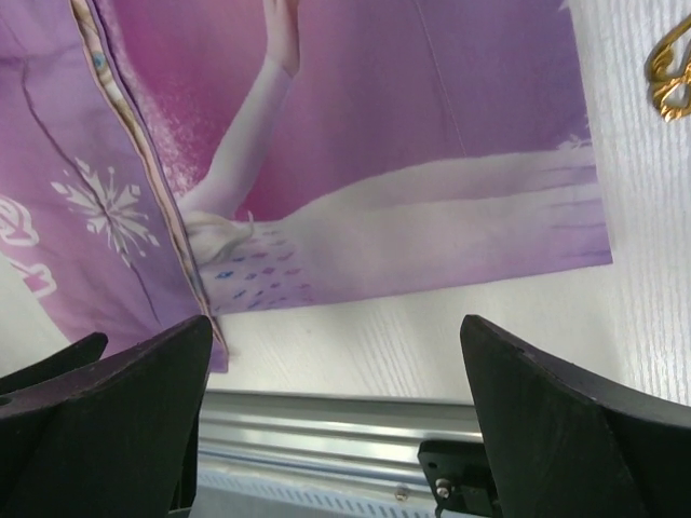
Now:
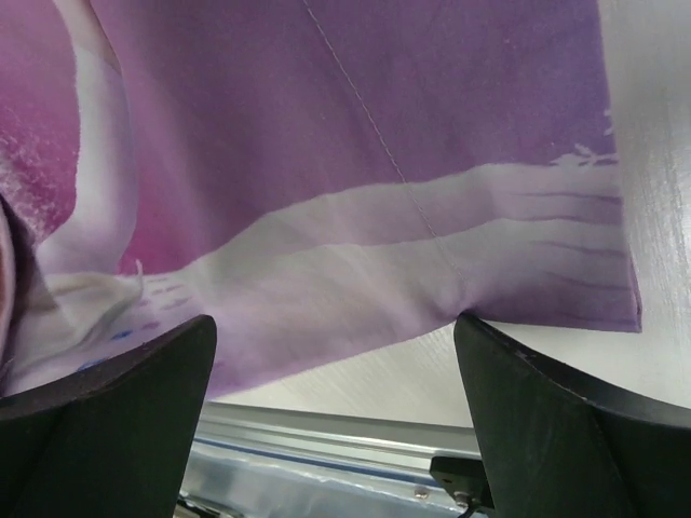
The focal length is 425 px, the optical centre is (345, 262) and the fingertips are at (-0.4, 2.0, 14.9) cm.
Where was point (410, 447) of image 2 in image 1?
[400, 432]
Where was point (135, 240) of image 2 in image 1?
[249, 198]
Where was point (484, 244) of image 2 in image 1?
[512, 212]
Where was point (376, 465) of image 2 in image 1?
[362, 462]
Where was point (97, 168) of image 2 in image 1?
[239, 142]
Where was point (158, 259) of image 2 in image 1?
[266, 211]
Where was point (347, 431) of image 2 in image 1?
[337, 416]
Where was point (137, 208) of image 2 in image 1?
[257, 175]
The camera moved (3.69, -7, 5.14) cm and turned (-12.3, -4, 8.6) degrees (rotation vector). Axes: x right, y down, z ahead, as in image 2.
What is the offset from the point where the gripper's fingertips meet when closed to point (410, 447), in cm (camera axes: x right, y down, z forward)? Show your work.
In image 1: (400, 432)
Lens distortion: small
With the camera's turn undone = (400, 432) rotated by (12.3, 4, -8.6) degrees = (444, 323)
Shift in y = 323 - 447 = -124 px
Pixels from centre = 323 - 262 = 61 px
Depth = (focal length * move down - pixels from centre * move ahead) / shift = (425 * (-7) - 61 * 5.14) / (-124) = (-2975 - 313.54) / (-124) = -3288.54 / (-124) = 26.5 cm
Right of the camera = (x - centre x) * depth / focal length = (410 - 345) * 26.5 / 425 = 4.1 cm
Down from the camera = (y - centre y) * depth / focal length = (447 - 262) * 26.5 / 425 = 11.5 cm
From the fingertips = (right, down, depth) - fingertips = (4.1, 11.5, 26.5) - (-0.4, 2.0, 14.9) = (4.5, 9.5, 11.6) cm
Would the fingertips close on that exact spot? no
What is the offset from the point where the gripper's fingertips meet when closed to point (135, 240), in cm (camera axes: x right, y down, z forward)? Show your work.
In image 1: (249, 198)
Lens distortion: small
With the camera's turn undone = (249, 198) rotated by (12.3, 4, -8.6) degrees = (260, 116)
Shift in x = 260 - 135 = 125 px
Pixels from centre = 260 - 345 = -85 px
Depth = (focal length * move right - pixels from centre * move ahead) / shift = (425 * 3.69 - (-85) * 5.14) / 125 = (1568.25 - (-436.9)) / 125 = 2005.15 / 125 = 16.0 cm
Right of the camera = (x - centre x) * depth / focal length = (135 - 345) * 16.0 / 425 = -7.9 cm
Down from the camera = (y - centre y) * depth / focal length = (240 - 262) * 16.0 / 425 = -0.8 cm
From the fingertips = (right, down, depth) - fingertips = (-7.9, -0.8, 16.0) - (-0.4, 2.0, 14.9) = (-7.5, -2.8, 1.1) cm
Would the fingertips close on that exact spot? no
